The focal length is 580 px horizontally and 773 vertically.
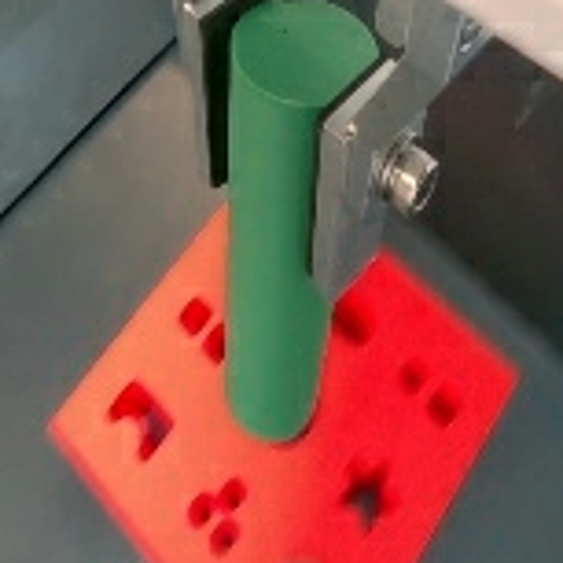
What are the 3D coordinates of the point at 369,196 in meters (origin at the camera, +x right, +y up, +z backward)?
(0.018, 0.013, -0.120)

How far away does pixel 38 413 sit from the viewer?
443 millimetres

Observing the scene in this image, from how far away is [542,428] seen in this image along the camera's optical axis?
1.421 feet

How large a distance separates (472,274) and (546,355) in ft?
0.240

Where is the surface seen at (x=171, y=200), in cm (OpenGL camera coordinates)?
(-9.9, 5.4, -51.4)

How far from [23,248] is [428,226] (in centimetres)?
35.1

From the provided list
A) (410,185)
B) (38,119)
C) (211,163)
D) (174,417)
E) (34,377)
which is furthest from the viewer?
(38,119)

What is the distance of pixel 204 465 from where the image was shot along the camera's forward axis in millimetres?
377

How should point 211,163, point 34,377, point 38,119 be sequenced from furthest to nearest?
point 38,119
point 34,377
point 211,163

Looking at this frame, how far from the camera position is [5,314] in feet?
1.558

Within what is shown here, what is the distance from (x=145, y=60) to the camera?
22.26 inches

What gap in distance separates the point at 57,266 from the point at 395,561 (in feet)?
1.084

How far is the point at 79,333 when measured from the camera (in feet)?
1.535

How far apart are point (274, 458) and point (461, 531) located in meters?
0.144

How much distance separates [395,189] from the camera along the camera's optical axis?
116 millimetres

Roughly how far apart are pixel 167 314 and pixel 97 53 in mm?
237

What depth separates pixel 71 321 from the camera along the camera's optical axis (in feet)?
1.548

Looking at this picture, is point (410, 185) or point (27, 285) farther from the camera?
point (27, 285)

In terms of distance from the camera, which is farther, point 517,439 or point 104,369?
point 517,439

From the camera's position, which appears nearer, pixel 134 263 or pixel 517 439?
pixel 517 439

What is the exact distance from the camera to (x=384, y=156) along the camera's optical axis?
115 millimetres

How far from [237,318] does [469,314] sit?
0.349 m

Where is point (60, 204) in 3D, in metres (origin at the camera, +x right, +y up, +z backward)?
(-0.200, 0.052, -0.514)
